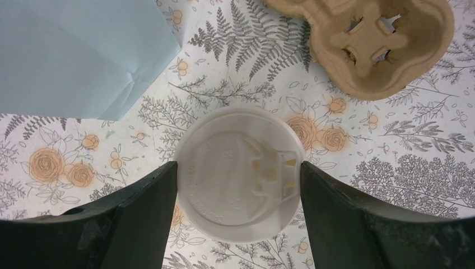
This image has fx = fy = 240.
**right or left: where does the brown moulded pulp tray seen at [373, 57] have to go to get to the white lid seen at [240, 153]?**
left

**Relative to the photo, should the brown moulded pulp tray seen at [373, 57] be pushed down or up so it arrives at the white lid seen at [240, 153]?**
down

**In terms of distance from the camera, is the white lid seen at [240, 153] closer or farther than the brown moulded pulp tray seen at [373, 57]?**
closer

